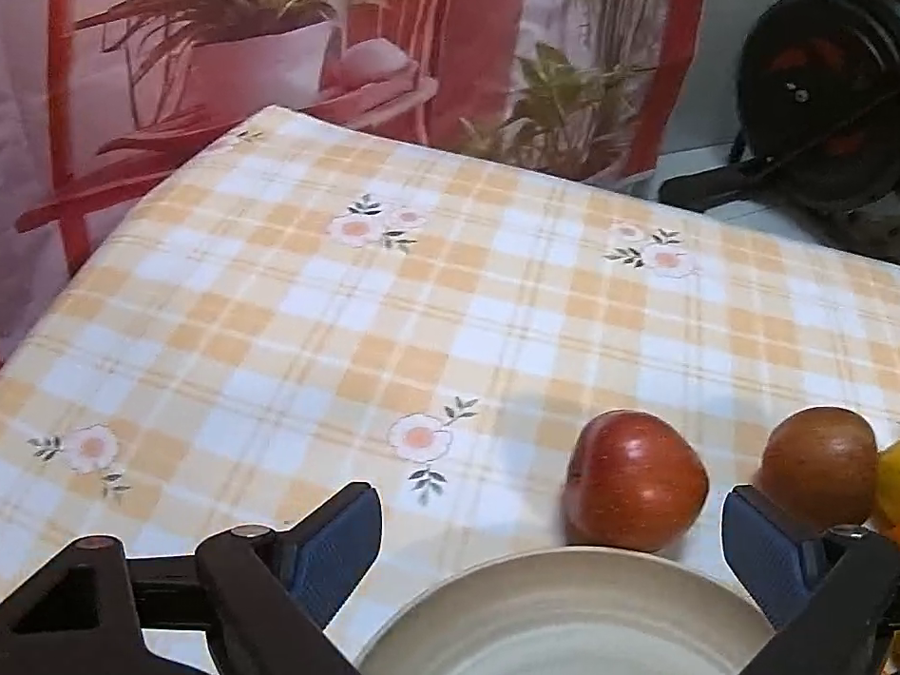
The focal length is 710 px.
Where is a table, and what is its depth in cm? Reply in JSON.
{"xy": [471, 292], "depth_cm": 43.2}
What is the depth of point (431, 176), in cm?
52.6
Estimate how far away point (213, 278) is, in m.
0.40
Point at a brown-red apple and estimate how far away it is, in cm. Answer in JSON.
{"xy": [818, 465], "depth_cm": 30.5}
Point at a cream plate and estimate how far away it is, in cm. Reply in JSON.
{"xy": [566, 622], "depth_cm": 27.2}
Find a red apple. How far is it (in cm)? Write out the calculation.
Position in the image: (635, 479)
Edges: (566, 472), (708, 490)
Size in pixels = sqrt((708 - 566)^2 + (490 - 472)^2) = 143 px
Real size ≈ 6.1 cm
Depth = focal length * real size / size in pixels = 710 * 6.1 / 143 = 30.3 cm
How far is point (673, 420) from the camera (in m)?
0.38
